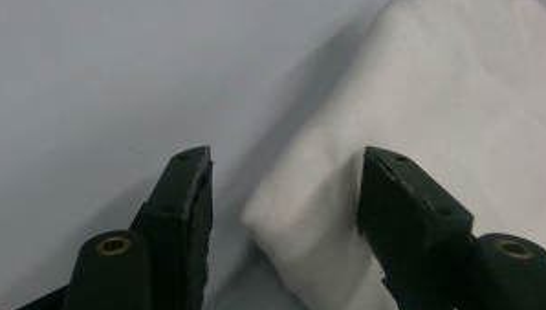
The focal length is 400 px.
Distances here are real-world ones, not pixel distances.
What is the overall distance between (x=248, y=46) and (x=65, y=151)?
0.084 metres

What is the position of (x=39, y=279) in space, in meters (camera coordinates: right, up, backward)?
(-0.064, -0.034, -0.106)

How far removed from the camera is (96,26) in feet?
0.519

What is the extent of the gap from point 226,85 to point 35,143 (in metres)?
0.070

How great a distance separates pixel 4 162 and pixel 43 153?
0.011 meters

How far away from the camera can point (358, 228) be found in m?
0.090

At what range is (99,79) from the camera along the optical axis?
145 mm

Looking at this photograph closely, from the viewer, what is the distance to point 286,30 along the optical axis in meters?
0.179

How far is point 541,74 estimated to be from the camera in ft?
0.415

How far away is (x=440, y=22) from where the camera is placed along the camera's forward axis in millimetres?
108

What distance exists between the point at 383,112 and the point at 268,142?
57 mm

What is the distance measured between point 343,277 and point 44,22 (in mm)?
149

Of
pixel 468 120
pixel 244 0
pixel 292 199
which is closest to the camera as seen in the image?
pixel 292 199

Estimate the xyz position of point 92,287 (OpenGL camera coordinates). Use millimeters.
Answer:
(-26, -19, -57)

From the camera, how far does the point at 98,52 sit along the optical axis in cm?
15.1

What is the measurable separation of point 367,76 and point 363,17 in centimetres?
11.0

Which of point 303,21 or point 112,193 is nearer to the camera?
point 112,193

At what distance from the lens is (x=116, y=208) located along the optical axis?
12.1 centimetres

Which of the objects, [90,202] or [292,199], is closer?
[292,199]

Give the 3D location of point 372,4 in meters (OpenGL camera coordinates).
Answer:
(0.050, 0.075, -0.201)

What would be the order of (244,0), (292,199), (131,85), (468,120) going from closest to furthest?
(292,199) → (468,120) → (131,85) → (244,0)

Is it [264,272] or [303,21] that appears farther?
[303,21]

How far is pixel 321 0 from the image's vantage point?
195 mm
